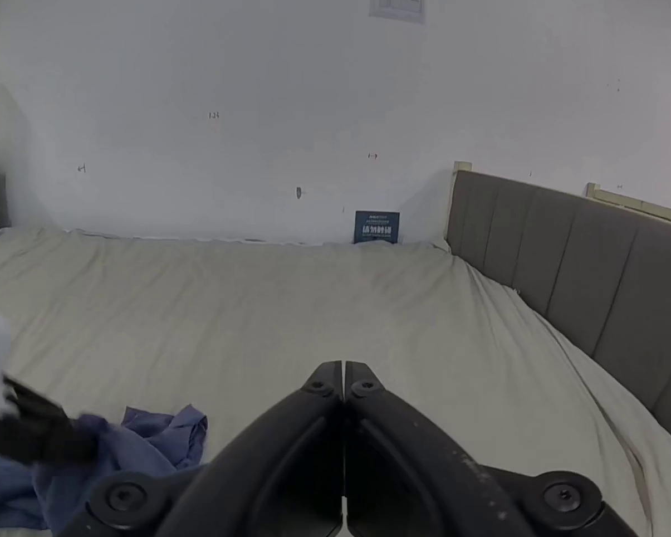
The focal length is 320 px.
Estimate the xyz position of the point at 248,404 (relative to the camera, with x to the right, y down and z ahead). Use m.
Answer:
(-0.126, 0.198, 0.426)

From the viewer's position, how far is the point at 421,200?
1212 mm

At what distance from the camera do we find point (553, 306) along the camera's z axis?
0.56m

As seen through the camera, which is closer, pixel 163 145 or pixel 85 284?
pixel 85 284

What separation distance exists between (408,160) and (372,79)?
0.34m

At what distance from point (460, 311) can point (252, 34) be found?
115.0 cm

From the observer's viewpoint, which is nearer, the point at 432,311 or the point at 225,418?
the point at 225,418

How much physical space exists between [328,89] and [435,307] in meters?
0.85

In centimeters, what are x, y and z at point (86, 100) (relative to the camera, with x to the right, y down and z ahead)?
(-107.1, -65.8, 92.8)

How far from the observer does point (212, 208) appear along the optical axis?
1154 millimetres

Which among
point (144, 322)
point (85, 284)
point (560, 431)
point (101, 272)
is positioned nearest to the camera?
point (560, 431)

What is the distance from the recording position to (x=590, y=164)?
121.3cm

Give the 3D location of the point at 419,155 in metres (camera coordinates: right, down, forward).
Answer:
(0.328, -0.435, 1.146)

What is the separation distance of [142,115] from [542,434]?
1482 millimetres

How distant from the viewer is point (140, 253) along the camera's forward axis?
2.968 ft

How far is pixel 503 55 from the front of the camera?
1.01 meters

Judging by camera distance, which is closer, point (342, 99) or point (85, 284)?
point (85, 284)

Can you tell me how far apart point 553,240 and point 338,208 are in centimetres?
79.4

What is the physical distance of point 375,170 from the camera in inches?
45.47

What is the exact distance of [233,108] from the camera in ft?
3.36

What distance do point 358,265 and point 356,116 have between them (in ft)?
1.86

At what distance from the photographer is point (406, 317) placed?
0.66 meters

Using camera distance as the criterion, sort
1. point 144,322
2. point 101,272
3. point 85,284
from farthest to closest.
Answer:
point 101,272
point 85,284
point 144,322
